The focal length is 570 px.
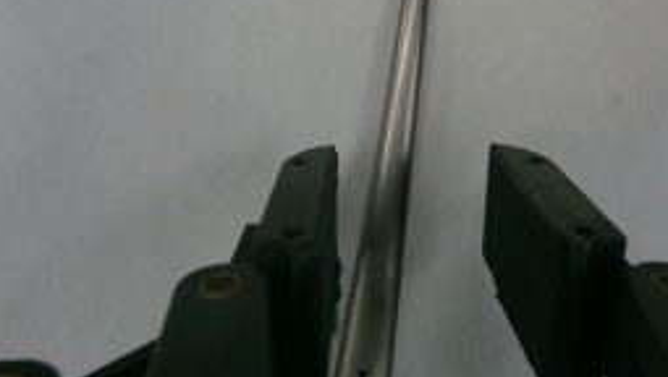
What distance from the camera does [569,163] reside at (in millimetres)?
121

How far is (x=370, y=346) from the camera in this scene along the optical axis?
0.12 meters

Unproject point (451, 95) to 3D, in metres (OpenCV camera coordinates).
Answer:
(0.026, -0.020, 0.121)

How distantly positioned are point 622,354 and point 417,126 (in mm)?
66

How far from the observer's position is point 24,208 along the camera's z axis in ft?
0.40

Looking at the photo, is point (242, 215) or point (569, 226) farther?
point (242, 215)

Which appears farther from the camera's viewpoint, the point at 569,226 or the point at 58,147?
the point at 58,147

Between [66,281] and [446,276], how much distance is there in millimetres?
80

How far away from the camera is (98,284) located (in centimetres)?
12.3

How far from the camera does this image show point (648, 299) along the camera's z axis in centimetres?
6.4

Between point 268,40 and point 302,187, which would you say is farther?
point 268,40

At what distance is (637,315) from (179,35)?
0.328 feet

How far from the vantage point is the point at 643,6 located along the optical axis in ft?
0.39

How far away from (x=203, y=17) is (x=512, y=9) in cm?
6.7

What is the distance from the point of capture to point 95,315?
0.12 metres

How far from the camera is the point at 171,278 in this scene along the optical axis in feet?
0.40

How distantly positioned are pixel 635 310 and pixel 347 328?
6.8cm

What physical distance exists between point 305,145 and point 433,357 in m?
0.05

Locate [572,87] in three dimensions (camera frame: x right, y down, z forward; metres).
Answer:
(0.052, -0.022, 0.121)

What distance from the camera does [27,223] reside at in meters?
0.12

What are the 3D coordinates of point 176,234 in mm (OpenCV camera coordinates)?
(-33, 9, 123)
